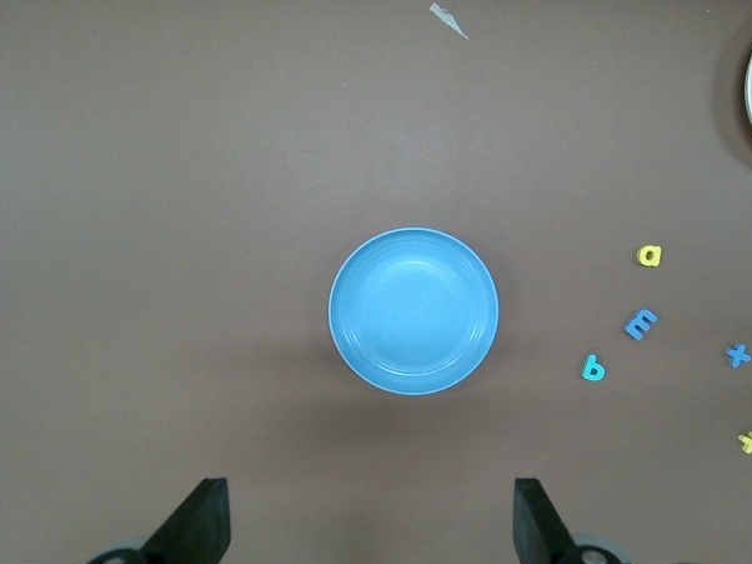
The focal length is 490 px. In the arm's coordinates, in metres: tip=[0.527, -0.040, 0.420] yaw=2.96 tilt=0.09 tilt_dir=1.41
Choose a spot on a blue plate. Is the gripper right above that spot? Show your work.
Blue plate: pixel (415, 305)
Going straight down, the gripper lands at: (394, 295)
Gap right in the picture ≈ 0.025 m
Gap up in the picture ≈ -0.012 m
Picture right, in the arm's axes = (cos(yaw), sin(yaw)) = (cos(2.96), sin(2.96)) = (-0.984, 0.181)
Picture up, in the arm's axes = (-sin(yaw), cos(yaw)) = (-0.181, -0.984)
Move = gap right × picture right + gap up × picture up = 0.025 × (-0.984, 0.181) + (-0.012) × (-0.181, -0.984) = (-0.022, 0.016) m
Target = tip + move = (0.527, -0.040) + (-0.022, 0.016) = (0.505, -0.024) m
Length of the move = √((-0.022)² + 0.016²) = 0.027 m
Lined up (within 0.02 m)? 0.027 ≥ 0.02, so no
